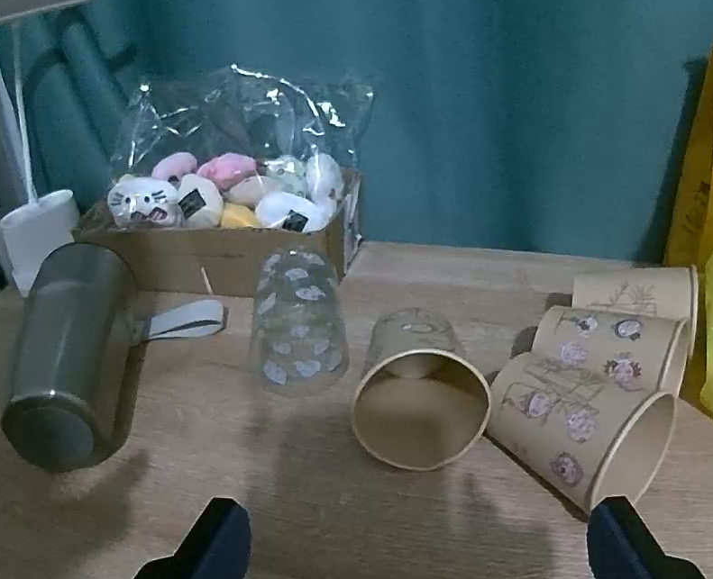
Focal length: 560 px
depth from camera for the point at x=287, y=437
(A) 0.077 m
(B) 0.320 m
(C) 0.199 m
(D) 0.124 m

(B) 0.320 m

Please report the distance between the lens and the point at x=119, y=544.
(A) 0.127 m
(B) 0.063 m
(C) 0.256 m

(C) 0.256 m

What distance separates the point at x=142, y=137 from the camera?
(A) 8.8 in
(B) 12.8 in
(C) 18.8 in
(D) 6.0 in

(C) 18.8 in

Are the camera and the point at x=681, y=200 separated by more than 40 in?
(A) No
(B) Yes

(A) No

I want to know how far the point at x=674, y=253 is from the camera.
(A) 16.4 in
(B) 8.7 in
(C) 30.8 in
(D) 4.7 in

(A) 16.4 in

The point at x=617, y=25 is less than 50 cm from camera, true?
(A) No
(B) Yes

(B) Yes

